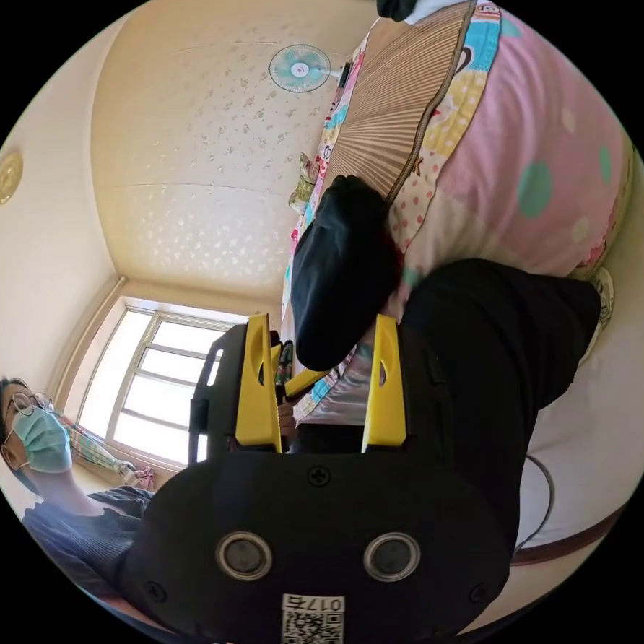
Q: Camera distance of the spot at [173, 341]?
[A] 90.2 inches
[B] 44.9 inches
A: A
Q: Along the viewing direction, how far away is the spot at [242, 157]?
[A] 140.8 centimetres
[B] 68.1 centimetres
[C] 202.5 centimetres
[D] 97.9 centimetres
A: A
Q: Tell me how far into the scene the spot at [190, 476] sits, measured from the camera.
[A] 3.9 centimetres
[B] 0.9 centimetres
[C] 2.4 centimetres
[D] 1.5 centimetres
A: A
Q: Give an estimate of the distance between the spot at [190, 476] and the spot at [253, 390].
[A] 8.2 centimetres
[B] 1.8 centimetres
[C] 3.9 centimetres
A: C
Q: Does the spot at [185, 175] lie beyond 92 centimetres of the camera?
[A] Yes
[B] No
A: A
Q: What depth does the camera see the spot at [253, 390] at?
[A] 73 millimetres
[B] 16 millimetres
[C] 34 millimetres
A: A
